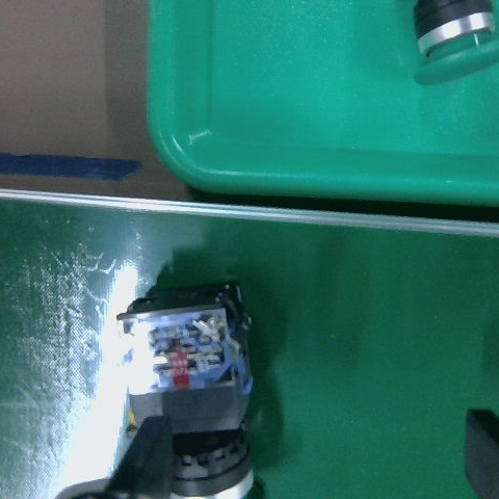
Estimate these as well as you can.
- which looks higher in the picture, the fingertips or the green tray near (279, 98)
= The green tray near (279, 98).
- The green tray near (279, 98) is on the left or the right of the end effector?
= left
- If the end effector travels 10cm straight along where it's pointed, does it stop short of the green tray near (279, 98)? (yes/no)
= No.
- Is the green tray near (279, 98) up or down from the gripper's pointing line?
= Up.
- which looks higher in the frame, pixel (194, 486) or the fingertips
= The fingertips.
